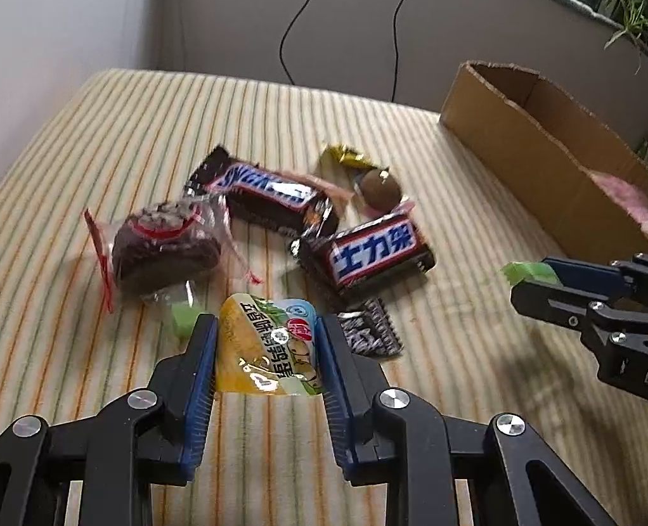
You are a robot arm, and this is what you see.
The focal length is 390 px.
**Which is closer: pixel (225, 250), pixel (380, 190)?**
Pixel (225, 250).

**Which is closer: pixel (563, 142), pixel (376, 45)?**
Pixel (563, 142).

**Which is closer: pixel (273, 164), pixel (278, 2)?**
Pixel (273, 164).

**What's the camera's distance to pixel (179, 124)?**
0.245 m.

